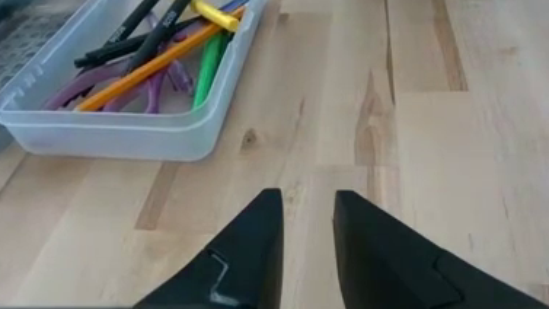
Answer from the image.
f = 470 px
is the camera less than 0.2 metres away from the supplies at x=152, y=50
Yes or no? No.
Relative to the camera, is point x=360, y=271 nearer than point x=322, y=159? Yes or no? Yes.
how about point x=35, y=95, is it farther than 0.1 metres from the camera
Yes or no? Yes.
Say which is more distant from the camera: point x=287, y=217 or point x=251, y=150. Point x=251, y=150.
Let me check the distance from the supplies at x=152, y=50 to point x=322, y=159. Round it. 0.14 metres.
